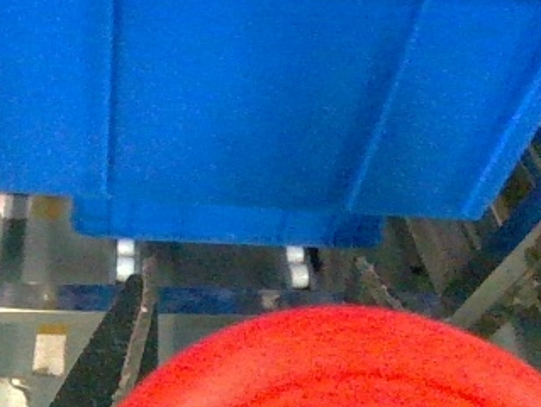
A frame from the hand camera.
Input: how far away is the point at [294, 114] from the camera in this shot
[inches]
Output: 13.3
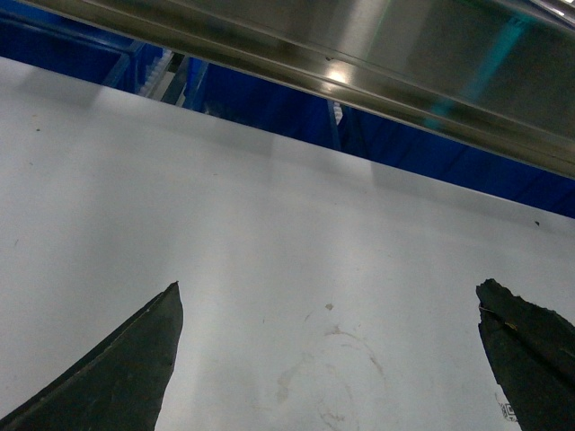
Input: how far away is the point at [50, 311] from the camera in this shot
[inches]
Output: 8.3
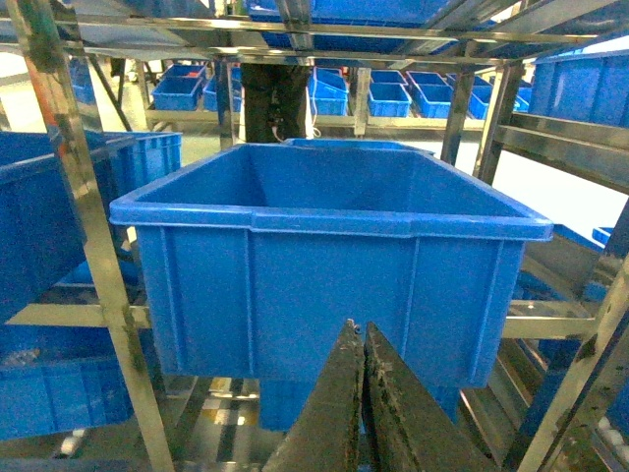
Input: how far away is the point at [463, 96] from the camera in this shot
[inches]
Output: 41.3
